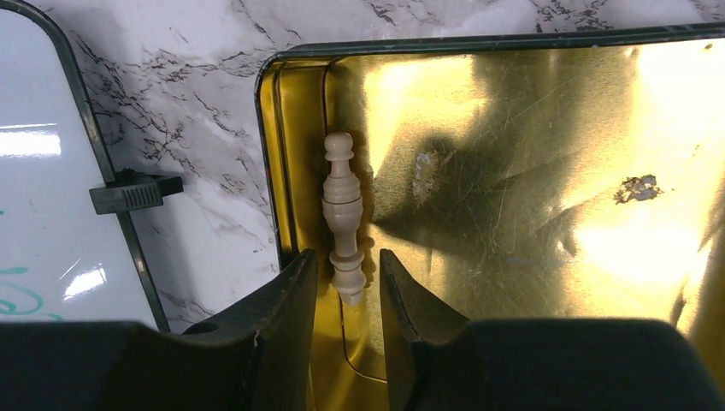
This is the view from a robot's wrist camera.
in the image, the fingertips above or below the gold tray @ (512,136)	below
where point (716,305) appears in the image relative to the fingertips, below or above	below
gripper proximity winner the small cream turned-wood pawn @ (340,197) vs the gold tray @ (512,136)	the small cream turned-wood pawn
